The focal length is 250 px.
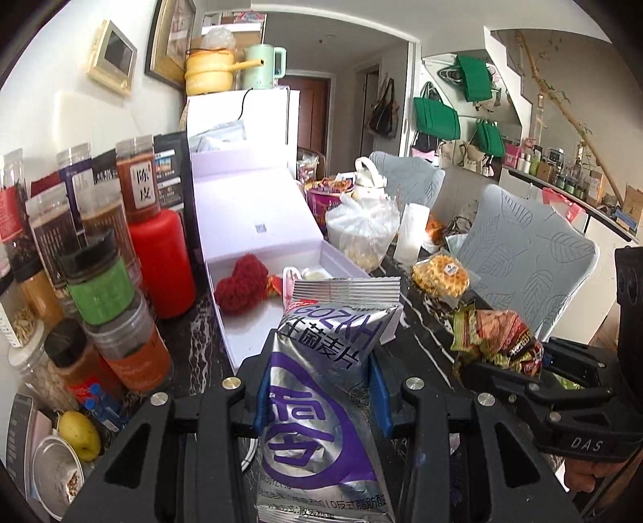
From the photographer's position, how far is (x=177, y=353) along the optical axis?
0.933 feet

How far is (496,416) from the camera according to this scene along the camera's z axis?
2.11 inches

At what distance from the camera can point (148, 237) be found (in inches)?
10.37

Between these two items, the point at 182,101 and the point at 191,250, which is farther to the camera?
the point at 182,101

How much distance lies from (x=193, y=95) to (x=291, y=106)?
1.486 ft

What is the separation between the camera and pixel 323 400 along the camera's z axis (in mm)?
84

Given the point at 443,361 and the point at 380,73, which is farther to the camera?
the point at 380,73

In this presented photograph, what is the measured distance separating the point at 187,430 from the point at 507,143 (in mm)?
3153

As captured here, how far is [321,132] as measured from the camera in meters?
3.56

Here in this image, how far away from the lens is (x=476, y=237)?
2.173 ft

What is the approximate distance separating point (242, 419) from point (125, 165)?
330mm

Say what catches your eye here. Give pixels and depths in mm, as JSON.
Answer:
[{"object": "red canister", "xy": [160, 262], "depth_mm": 287}]

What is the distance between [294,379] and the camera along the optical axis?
0.09m

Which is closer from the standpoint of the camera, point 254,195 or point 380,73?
point 254,195

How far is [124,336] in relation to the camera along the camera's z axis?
17.9 cm

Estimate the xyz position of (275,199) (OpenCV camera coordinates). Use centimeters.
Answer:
(-9.1, -14.8, 48.2)

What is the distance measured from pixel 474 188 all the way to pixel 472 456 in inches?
97.62

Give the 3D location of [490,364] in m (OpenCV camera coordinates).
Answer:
(0.102, 0.055, 0.115)
